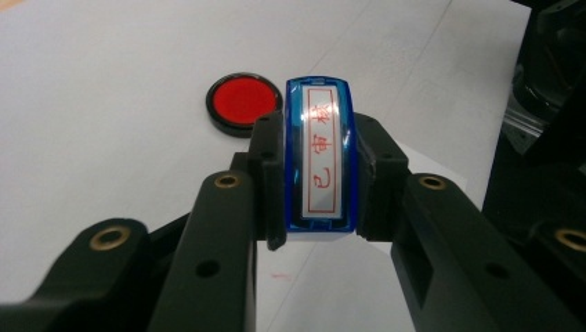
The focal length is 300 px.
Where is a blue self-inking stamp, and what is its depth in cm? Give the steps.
Pixel: (319, 133)
Opposite edges: (319, 76), (321, 230)
Span in pixels = √((321 − 319)² + (230 − 76)²) = 154 px
Physical span ≈ 5.5 cm
Depth = focal length × physical span ÷ span in pixels = 300 × 5.5 ÷ 154 = 10.7 cm
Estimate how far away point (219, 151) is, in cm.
25.3
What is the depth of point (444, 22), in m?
0.395
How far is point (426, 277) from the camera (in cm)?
7.4
